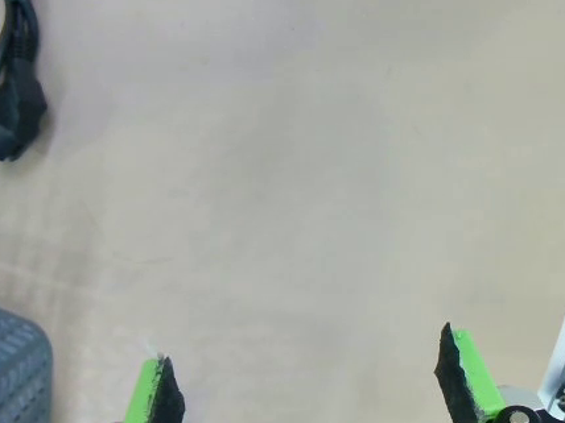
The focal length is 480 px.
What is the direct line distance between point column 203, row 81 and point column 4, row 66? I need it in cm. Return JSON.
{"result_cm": 11.3}
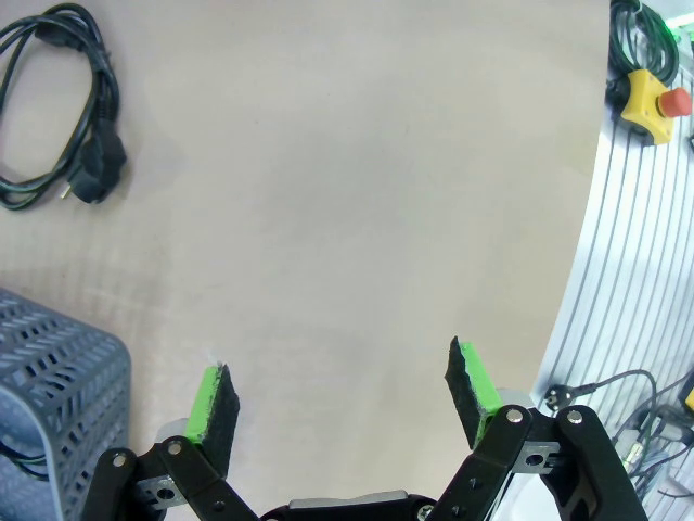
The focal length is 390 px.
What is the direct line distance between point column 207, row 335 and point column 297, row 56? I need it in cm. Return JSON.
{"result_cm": 19.8}
